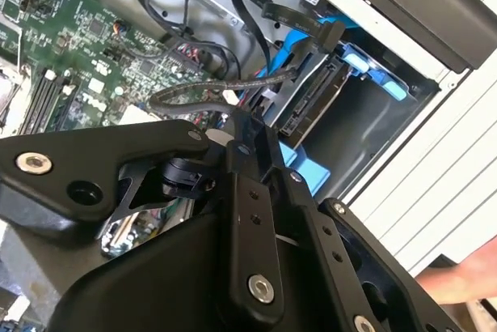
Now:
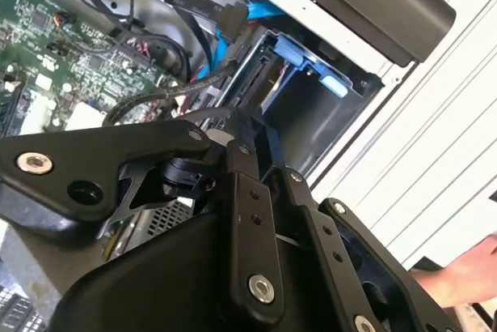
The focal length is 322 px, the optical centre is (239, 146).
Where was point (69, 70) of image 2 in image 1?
[121, 74]
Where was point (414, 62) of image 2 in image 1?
[468, 69]
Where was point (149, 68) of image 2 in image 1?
[196, 72]
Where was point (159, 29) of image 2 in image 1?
[205, 36]
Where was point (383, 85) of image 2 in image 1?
[440, 89]
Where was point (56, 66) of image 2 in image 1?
[108, 71]
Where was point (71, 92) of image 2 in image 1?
[122, 95]
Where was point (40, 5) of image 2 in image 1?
[98, 14]
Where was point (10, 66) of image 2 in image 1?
[67, 71]
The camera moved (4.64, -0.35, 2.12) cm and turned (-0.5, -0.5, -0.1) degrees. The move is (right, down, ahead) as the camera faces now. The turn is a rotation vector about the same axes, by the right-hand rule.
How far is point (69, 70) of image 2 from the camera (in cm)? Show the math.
Same point in image 1: (121, 74)
Lens distortion: small
With the camera's turn undone = (121, 74) rotated by (0.5, 0.5, 0.1) degrees = (124, 71)
Shift in x = 124 − 69 = 55 px
Pixels from centre = 124 − 239 = -115 px
Depth = (focal length × move right − pixels from centre × move ahead) ÷ shift = (322 × 4.64 − (-115) × 2.12) ÷ 55 = (1494.08 − (-243.8)) ÷ 55 = 1737.88 ÷ 55 = 31.6 cm
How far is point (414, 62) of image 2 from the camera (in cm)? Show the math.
Same point in image 1: (468, 69)
Lens distortion: small
With the camera's turn undone = (468, 69) rotated by (0.5, 0.5, 0.1) degrees = (473, 66)
Shift in x = 473 − 414 = 59 px
Pixels from centre = 473 − 239 = 234 px
Depth = (focal length × move right − pixels from centre × move ahead) ÷ shift = (322 × 4.64 − 234 × 2.12) ÷ 59 = (1494.08 − 496.08) ÷ 59 = 998 ÷ 59 = 16.9 cm
